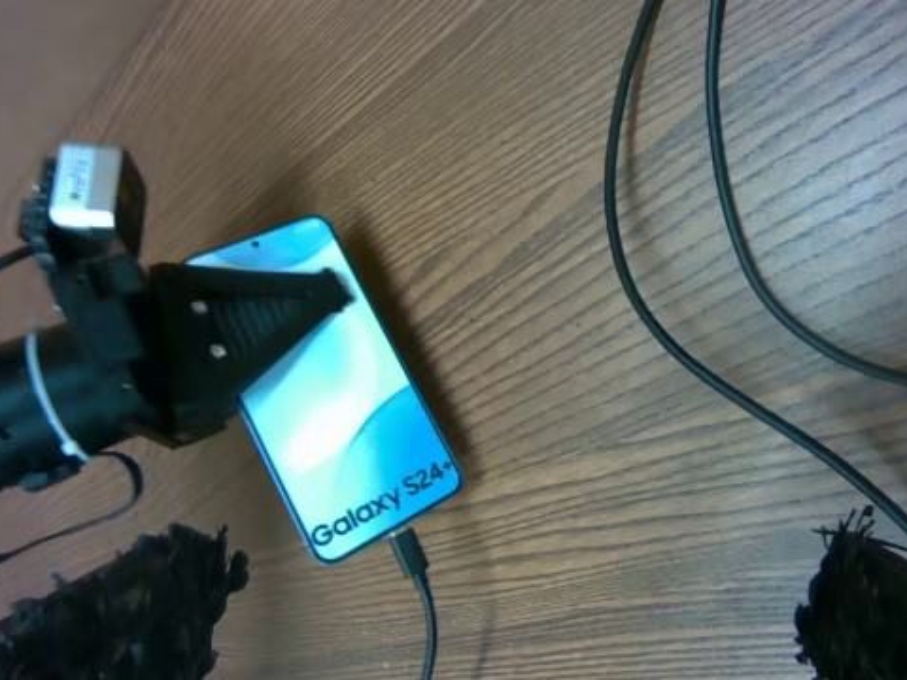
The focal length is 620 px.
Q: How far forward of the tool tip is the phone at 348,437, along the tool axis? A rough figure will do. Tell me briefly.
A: Approximately 0.17 m.
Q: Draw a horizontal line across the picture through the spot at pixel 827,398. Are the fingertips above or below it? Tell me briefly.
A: The fingertips appear below the spot at pixel 827,398 in the picture.
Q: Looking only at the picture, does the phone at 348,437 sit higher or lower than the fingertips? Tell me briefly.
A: In the picture, the phone at 348,437 appears higher than the fingertips.
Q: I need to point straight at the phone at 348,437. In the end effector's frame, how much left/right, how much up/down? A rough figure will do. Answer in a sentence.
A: It's 0.08 m to the left and 0.09 m down in the gripper's frame.
